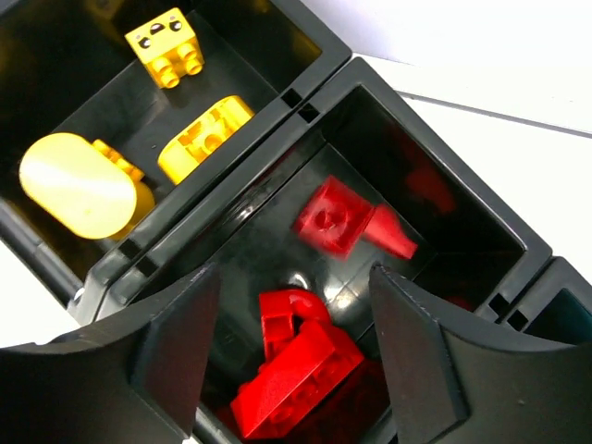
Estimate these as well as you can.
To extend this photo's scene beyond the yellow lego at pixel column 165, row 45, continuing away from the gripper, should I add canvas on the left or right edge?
left
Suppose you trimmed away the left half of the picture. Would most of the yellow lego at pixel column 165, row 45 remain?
no
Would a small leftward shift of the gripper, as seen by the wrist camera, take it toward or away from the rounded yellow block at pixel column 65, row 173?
toward
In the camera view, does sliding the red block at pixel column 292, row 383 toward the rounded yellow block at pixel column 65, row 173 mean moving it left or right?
left
